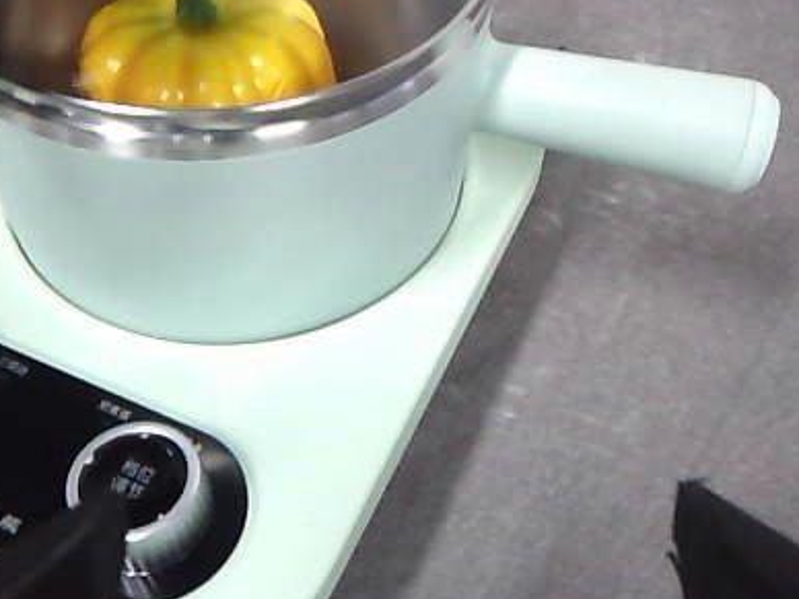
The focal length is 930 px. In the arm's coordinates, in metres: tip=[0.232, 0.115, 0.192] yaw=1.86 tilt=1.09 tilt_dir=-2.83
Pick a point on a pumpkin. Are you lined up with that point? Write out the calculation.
Pumpkin: at (211, 33)
Where the gripper would land if it went straight down: below the image
Gap right in the image ≈ -0.060 m
Gap up in the image ≈ 0.189 m
Image right, in the arm's axes = (cos(yaw), sin(yaw)) = (cos(1.86), sin(1.86)) = (-0.285, 0.958)
Image up, in the arm's axes = (-sin(yaw), cos(yaw)) = (-0.958, -0.285)
Move = gap right × image right + gap up × image up = -0.060 × (-0.285, 0.958) + 0.189 × (-0.958, -0.285) = (-0.164, -0.111) m
New position = tip + move = (0.232, 0.115) + (-0.164, -0.111) = (0.068, 0.004) m
Length of the move = √((-0.164)² + (-0.111)²) = 0.198 m
Lined up (within 0.02 m)? 0.198 ≥ 0.02, so no
